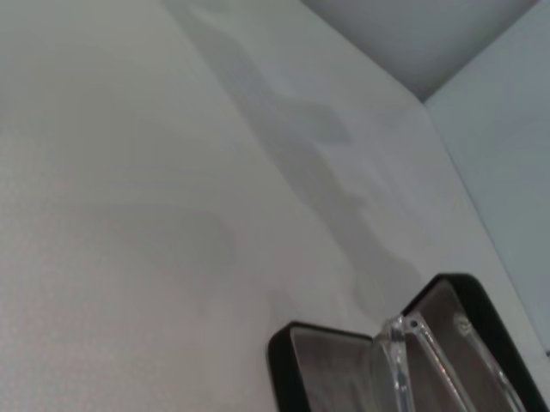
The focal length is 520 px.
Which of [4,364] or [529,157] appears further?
[529,157]

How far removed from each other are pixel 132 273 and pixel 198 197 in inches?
2.34

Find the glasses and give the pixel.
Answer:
(397, 352)

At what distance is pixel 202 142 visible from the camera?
27.0 cm

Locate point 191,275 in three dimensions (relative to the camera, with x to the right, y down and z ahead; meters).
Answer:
(-0.037, 0.028, 0.212)

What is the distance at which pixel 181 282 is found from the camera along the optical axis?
207 millimetres

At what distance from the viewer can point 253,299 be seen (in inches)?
9.01

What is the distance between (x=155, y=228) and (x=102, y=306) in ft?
0.151

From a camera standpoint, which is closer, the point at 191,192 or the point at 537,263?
the point at 191,192

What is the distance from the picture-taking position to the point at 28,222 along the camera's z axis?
0.575ft

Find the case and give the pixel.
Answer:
(288, 344)

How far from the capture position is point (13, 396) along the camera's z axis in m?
0.141

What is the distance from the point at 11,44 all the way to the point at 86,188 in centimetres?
6.9

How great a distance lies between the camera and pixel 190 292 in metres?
0.207

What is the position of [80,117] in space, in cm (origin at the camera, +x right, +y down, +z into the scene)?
(-8.4, -3.8, 22.0)

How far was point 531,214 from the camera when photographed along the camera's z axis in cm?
49.7

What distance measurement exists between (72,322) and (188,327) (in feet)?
0.145

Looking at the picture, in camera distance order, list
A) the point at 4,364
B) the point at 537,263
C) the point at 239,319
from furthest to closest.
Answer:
the point at 537,263 > the point at 239,319 > the point at 4,364

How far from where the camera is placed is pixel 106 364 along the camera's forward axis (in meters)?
0.165
